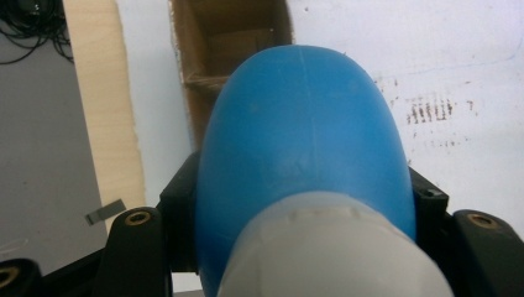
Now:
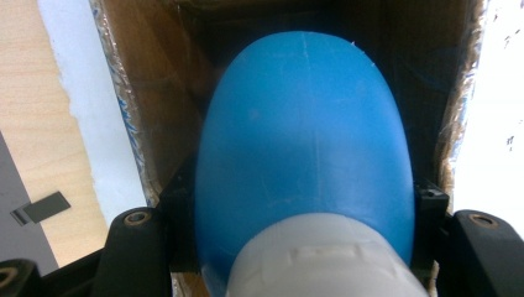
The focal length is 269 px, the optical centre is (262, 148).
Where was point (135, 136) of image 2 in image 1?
[192, 139]
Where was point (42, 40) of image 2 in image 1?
[127, 107]
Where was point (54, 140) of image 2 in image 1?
[124, 165]
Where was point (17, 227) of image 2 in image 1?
[87, 226]
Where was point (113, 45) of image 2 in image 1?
[189, 110]
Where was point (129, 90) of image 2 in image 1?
[192, 124]
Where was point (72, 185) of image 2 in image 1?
[129, 194]
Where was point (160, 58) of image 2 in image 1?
[199, 115]
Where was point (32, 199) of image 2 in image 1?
[103, 204]
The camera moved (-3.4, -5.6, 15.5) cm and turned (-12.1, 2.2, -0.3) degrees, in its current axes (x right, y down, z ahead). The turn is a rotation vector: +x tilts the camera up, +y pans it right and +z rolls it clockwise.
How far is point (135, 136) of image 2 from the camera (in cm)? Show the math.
In image 1: (192, 139)
Lens distortion: small
Corrected for the turn = (192, 139) rotated by (12.1, -2.2, 0.3) degrees = (179, 80)
Shift in y = 80 - 136 = -56 px
Pixels from centre = 80 - 148 = -68 px
Depth = (focal length * move down - pixels from centre * move ahead) / shift = (269 * (-5.6) - (-68) * 15.5) / (-56) = (-1506.4 - (-1054)) / (-56) = -452.4 / (-56) = 8.1 cm
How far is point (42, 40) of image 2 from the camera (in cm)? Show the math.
In image 1: (127, 107)
Lens distortion: small
Corrected for the turn = (127, 107) rotated by (12.1, -2.2, 0.3) degrees = (106, 44)
Shift in x = 106 - 42 = 64 px
Pixels from centre = 106 - 262 = -156 px
Depth = (focal length * move right - pixels from centre * move ahead) / shift = (269 * (-3.4) - (-156) * 15.5) / 64 = (-914.6 - (-2418)) / 64 = 1503.4 / 64 = 23.5 cm
